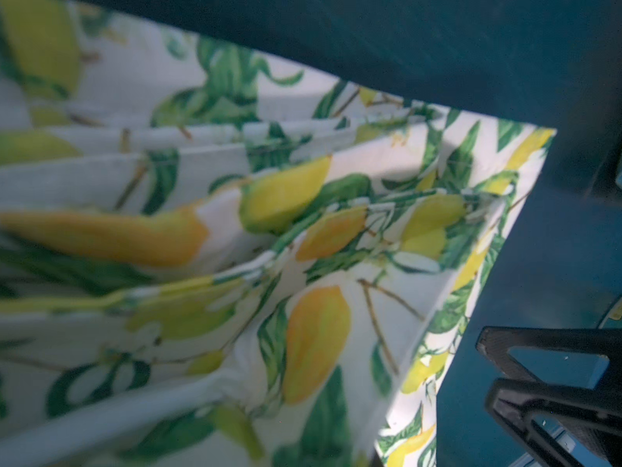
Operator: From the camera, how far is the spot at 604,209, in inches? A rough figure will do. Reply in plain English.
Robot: The camera sees the spot at 604,209 at a depth of 8 in.
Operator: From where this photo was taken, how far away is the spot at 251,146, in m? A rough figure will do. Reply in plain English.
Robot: The distance between the lens and the spot at 251,146 is 0.06 m.
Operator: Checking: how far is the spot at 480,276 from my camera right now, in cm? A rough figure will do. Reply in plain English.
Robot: The spot at 480,276 has a depth from the camera of 11 cm.
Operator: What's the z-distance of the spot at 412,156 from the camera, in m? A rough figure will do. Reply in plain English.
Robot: The spot at 412,156 has a depth from the camera of 0.09 m.
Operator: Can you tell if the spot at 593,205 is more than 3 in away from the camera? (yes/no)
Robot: yes
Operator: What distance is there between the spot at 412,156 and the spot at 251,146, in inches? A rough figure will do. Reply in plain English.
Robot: Going straight from the spot at 412,156 to the spot at 251,146 covers 2 in.
